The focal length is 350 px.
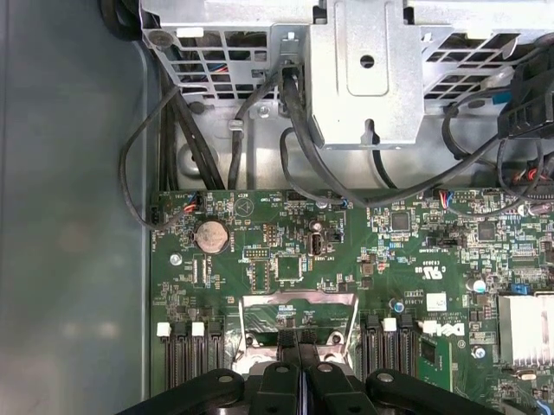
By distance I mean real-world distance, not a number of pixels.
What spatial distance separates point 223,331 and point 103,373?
7.5 cm

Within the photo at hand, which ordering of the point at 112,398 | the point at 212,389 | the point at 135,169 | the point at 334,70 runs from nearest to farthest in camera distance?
the point at 212,389 < the point at 334,70 < the point at 112,398 < the point at 135,169

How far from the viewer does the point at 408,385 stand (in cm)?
10.2

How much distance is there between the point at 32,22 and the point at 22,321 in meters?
0.098

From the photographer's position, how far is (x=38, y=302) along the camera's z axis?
0.378 ft

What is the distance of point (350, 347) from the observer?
8.52 inches

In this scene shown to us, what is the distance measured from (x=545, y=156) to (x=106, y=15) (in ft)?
0.875

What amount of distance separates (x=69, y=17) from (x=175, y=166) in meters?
0.114

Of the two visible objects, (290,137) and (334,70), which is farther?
(290,137)

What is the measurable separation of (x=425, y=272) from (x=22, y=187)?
218 mm

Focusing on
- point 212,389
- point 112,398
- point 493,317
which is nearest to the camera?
point 212,389

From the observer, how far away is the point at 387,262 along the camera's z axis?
0.733 feet

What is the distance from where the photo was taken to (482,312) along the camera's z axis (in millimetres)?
221

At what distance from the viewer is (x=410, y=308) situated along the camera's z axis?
222 millimetres

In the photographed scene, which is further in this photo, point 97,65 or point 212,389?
point 97,65

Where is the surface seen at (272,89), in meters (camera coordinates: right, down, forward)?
(-0.002, -0.078, 0.219)

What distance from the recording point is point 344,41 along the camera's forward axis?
0.146m

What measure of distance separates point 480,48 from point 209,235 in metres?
0.179

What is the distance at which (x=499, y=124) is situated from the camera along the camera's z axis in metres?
0.184

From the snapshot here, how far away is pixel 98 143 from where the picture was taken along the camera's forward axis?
16.0cm

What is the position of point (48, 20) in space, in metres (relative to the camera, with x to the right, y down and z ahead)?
(-0.081, -0.069, 0.122)

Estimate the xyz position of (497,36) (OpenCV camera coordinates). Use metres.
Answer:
(0.105, -0.083, 0.161)
